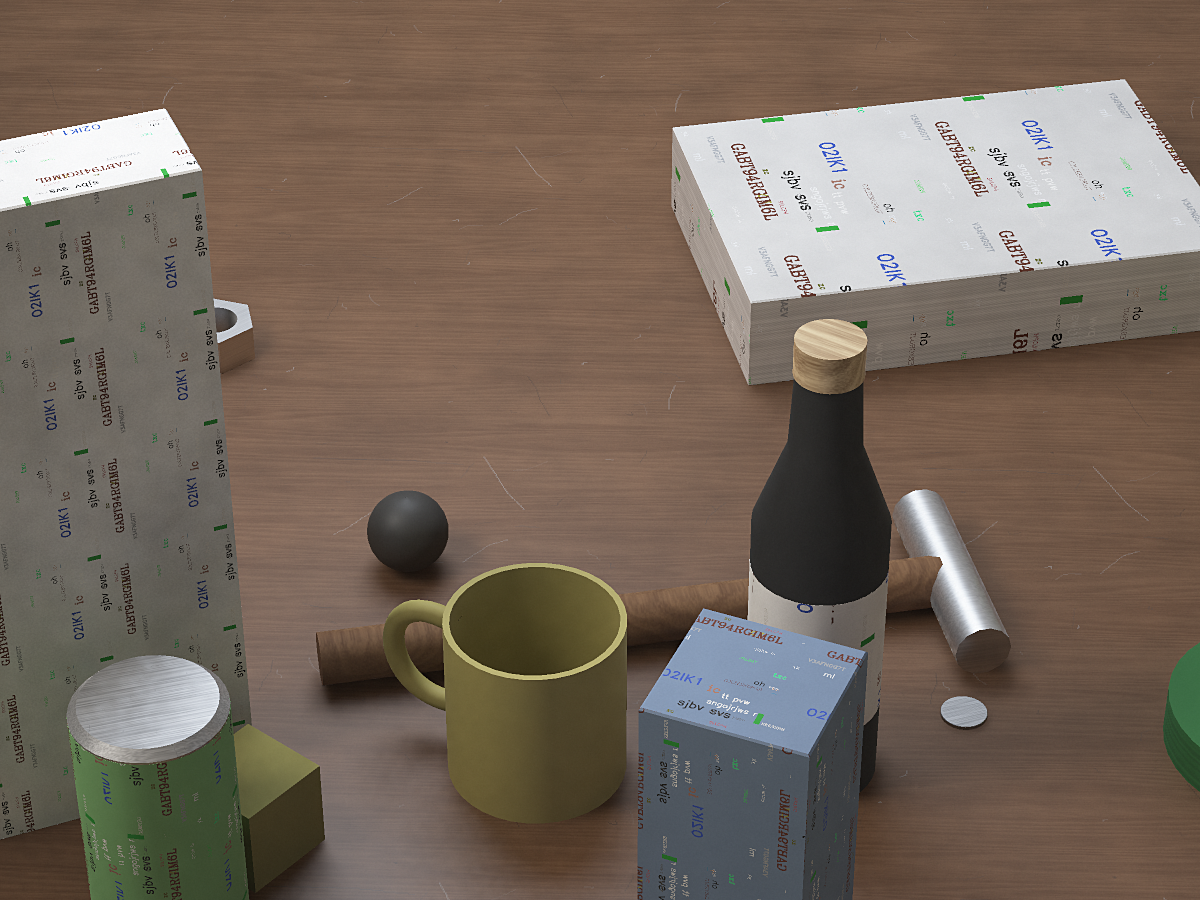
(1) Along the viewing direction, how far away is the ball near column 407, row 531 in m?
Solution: 1.5
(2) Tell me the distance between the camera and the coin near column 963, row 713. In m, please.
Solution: 1.4
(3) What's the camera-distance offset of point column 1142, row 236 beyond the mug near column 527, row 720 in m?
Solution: 0.3
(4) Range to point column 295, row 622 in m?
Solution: 1.5
